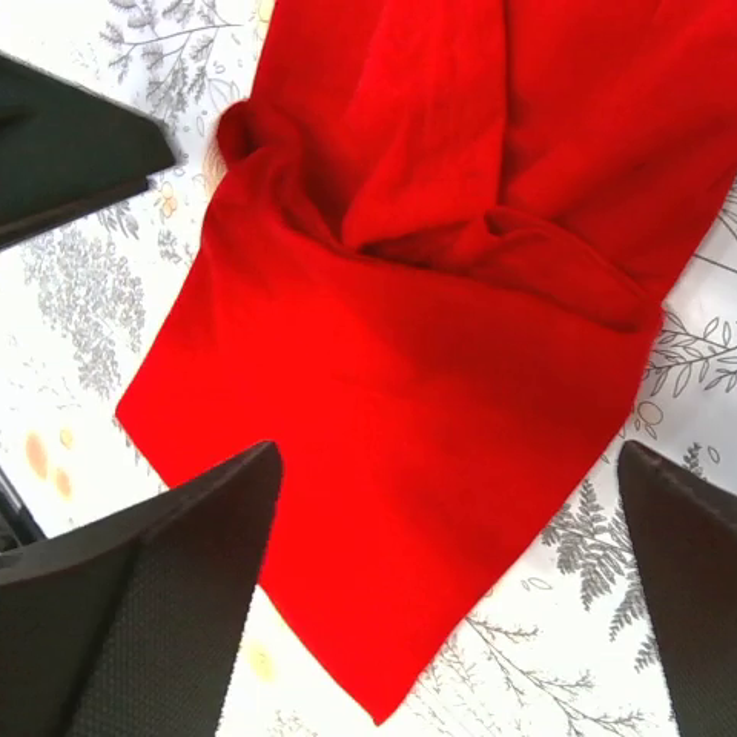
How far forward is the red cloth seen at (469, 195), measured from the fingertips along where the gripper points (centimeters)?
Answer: 8.1 centimeters
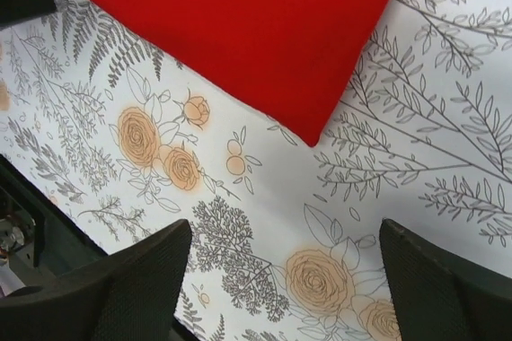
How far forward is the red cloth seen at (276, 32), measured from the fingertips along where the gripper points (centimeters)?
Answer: 7.4 centimeters
